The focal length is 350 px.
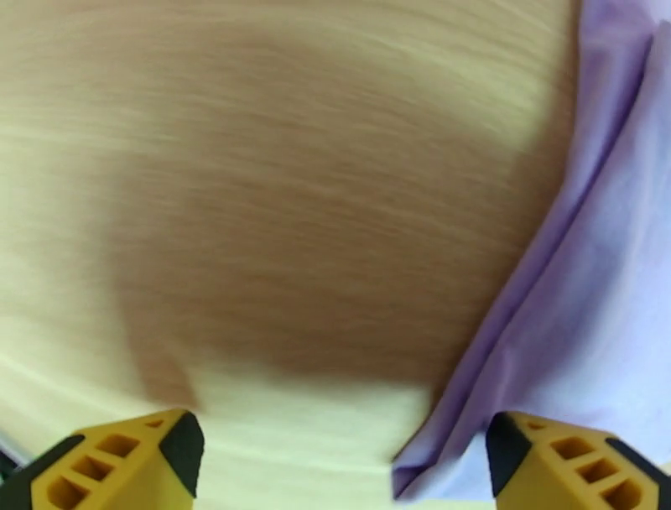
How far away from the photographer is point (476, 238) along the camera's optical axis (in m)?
0.08

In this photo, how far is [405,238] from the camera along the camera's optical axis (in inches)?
3.30

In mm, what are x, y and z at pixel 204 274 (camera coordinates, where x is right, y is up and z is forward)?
(-35, -3, 85)

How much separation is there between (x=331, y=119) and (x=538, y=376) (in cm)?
9.7

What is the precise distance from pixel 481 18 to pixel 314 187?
0.202 ft

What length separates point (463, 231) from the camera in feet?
0.27

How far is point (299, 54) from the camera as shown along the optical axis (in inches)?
2.70

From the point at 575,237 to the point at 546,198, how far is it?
1.4 centimetres

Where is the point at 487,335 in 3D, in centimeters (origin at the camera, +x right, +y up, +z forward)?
(4.1, -2.1, 9.2)

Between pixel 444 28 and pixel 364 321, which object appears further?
pixel 364 321

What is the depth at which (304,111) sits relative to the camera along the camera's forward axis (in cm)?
7.3

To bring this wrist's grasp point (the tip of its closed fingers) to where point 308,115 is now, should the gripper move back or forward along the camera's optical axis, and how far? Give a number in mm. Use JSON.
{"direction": "back", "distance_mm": 17}

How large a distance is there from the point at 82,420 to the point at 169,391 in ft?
0.20

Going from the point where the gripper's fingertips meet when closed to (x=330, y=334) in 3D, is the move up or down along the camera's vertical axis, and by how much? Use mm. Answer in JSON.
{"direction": "up", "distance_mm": 29}

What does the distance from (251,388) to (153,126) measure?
77 mm

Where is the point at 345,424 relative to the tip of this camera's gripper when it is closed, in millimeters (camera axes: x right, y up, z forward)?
(-1, -3, 13)

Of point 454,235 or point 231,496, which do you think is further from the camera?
point 231,496

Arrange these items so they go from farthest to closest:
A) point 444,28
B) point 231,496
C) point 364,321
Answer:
1. point 231,496
2. point 364,321
3. point 444,28

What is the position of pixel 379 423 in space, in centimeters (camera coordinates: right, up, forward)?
(1.2, -5.1, 10.3)

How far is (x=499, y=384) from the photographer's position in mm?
93

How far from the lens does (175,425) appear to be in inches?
3.13

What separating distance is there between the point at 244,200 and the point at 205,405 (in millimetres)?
66

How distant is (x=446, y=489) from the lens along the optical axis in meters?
0.11

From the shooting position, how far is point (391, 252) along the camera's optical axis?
8.5 cm

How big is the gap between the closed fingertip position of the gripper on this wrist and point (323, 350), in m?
0.03

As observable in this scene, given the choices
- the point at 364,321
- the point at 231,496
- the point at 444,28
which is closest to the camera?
the point at 444,28
